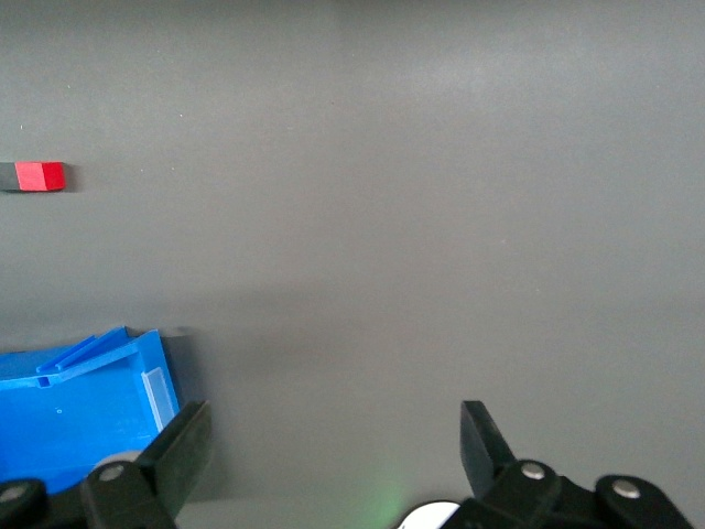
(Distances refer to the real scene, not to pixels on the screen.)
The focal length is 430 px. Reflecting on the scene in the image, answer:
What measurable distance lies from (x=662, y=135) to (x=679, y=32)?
0.380 feet

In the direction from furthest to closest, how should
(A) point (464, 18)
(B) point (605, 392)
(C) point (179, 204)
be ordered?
(B) point (605, 392) > (C) point (179, 204) > (A) point (464, 18)

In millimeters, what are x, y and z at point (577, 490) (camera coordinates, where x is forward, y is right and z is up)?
(105, 55, -56)

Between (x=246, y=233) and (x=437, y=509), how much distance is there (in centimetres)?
51.9

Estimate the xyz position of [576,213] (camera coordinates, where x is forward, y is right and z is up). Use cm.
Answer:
(56.1, 29.3, 7.0)

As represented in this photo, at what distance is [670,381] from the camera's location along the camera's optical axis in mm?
617

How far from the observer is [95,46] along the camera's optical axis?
52.9cm

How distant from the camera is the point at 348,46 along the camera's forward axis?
519 millimetres

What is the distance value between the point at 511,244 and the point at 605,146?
167 mm

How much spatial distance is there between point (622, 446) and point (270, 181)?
0.657 meters

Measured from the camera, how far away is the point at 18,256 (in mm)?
604

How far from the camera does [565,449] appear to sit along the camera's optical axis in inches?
25.69

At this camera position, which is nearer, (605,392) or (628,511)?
(628,511)

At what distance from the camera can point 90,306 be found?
620 mm

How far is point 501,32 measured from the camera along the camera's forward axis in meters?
0.509

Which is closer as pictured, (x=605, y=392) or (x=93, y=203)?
(x=93, y=203)

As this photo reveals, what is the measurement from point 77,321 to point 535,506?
700 millimetres

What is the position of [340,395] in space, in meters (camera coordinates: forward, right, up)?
(0.642, -0.022, -0.194)

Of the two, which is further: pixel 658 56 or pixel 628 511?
pixel 658 56

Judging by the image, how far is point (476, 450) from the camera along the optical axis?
0.415ft

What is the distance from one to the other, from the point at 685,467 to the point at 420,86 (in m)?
0.697

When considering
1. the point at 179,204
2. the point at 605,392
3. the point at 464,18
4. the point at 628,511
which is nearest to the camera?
the point at 628,511

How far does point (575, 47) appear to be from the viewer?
1.674 ft
